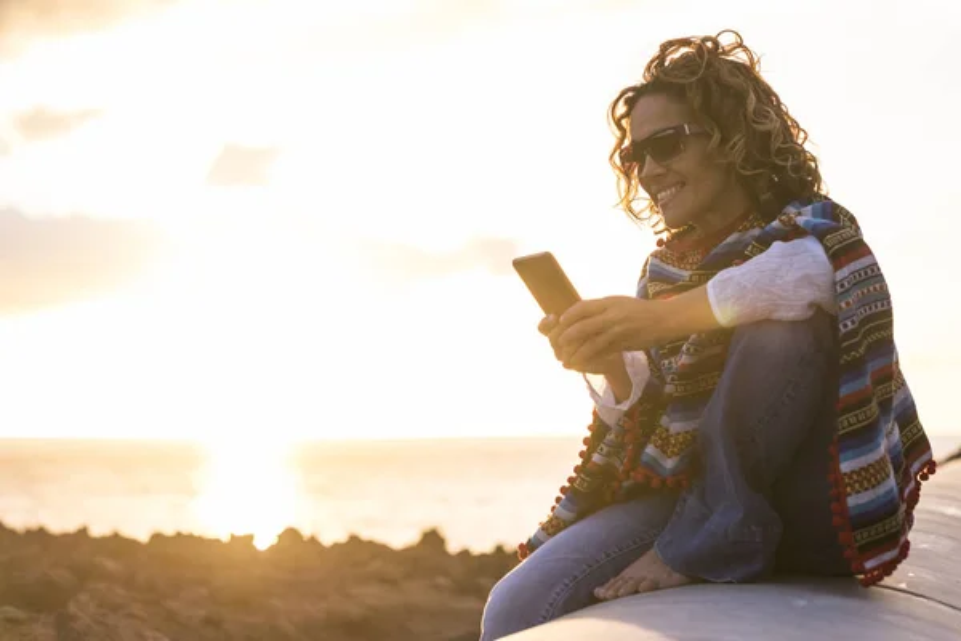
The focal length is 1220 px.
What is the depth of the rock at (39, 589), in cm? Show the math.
Edges: (0, 585), (78, 585)
Actual span ~ 36.0 cm
Span in the image = 78 - 0 = 78 px
Depth = focal length * actual span / span in the image = 1220 * 36.0 / 78 = 563.1 cm
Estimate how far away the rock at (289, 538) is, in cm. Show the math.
Edges: (273, 544), (304, 540)
Actual span ~ 19.1 cm
Span in the image = sqrt((304 - 273)**2 + (544 - 540)**2) = 31 px
Depth = focal length * actual span / span in the image = 1220 * 19.1 / 31 = 751.7 cm
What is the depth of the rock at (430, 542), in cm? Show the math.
Edges: (416, 544), (446, 544)
Actual span ~ 18.9 cm
Span in the image = 446 - 416 = 30 px
Depth = focal length * actual span / span in the image = 1220 * 18.9 / 30 = 768.6 cm
